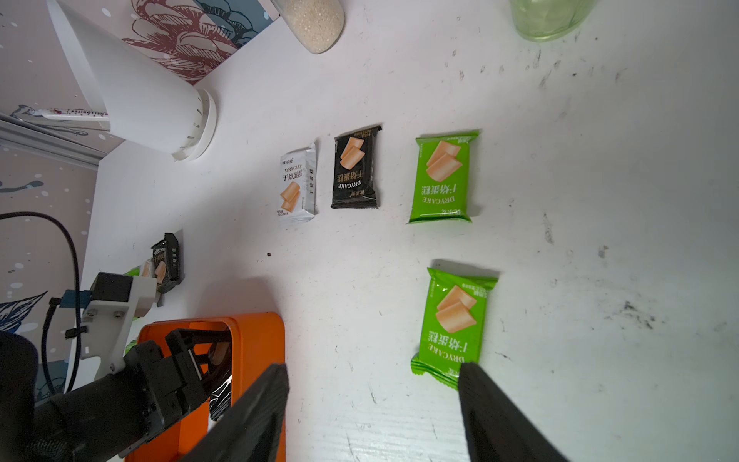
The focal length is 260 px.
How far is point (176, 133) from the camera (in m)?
0.38
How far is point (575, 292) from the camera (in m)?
0.17
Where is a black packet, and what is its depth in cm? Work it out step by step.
Position in the image: (355, 195)
Edges: (354, 208), (357, 130)
Span in pixels = √((357 - 354)² + (208 - 130)²) = 78 px
True span ≈ 7.4 cm
Distance = focal length · true span / span in pixels = 260 · 7.4 / 78 = 24.7 cm
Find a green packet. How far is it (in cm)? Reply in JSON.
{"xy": [458, 295], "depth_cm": 19.5}
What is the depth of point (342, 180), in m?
0.26
